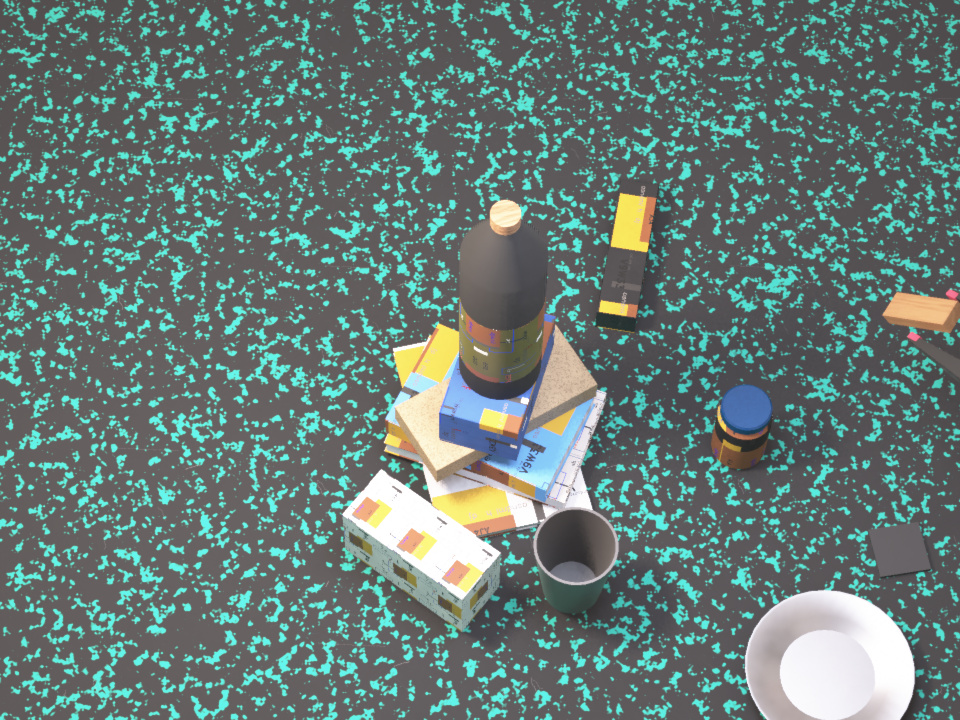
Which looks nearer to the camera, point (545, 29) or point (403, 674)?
point (403, 674)

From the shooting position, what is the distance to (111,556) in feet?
9.293

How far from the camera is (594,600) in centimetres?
279.2

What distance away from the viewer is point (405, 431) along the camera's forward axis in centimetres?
282.4

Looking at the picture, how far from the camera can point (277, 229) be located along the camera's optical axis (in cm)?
302.7

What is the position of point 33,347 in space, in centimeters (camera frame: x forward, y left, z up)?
(295.1, 50.9, 1.4)

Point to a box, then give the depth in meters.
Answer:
[627, 256], 2.974 meters

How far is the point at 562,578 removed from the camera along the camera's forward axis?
2822 mm

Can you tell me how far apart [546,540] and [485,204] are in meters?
0.473

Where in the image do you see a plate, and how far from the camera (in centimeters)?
(829, 660), 278.1 centimeters

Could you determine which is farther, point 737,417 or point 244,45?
point 244,45

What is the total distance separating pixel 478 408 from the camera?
2.737m

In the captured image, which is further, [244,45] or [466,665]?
[244,45]

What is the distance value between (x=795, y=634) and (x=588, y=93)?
0.730 metres

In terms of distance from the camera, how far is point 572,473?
2.848 meters

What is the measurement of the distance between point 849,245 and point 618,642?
1.875 ft

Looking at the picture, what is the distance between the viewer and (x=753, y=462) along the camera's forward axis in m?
2.877

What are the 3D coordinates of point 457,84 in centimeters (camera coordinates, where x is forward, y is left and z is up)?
(312.4, 2.7, 33.3)

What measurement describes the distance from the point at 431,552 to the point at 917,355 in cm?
63.0
